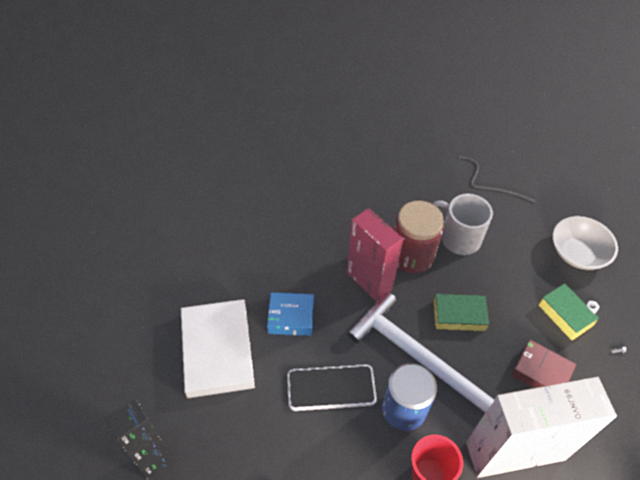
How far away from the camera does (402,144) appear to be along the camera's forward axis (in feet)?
4.642

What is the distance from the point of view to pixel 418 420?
1006 mm

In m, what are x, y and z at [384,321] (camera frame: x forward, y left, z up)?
(1.129, -0.116, -0.146)

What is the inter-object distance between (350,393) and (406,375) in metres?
0.131

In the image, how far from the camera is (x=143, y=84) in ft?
4.970

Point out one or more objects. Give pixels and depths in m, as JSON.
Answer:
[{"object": "can", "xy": [408, 396], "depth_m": 0.961}, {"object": "sponge", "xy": [568, 311], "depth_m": 1.142}]

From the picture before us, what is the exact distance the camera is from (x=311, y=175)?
4.455 feet

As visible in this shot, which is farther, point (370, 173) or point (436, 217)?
point (370, 173)

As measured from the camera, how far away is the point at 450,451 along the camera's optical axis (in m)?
0.961

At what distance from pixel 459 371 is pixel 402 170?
1.545 ft

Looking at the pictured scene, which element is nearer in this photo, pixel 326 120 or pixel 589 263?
pixel 589 263

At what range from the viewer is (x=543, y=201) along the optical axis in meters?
1.327

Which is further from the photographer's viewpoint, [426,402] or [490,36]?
[490,36]

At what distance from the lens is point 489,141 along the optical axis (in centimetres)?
142.5

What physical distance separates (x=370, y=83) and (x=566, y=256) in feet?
2.040

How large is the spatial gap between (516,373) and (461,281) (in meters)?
0.207

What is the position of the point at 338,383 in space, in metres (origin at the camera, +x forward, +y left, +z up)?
(1.078, -0.032, -0.246)

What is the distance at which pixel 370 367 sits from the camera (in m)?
1.096
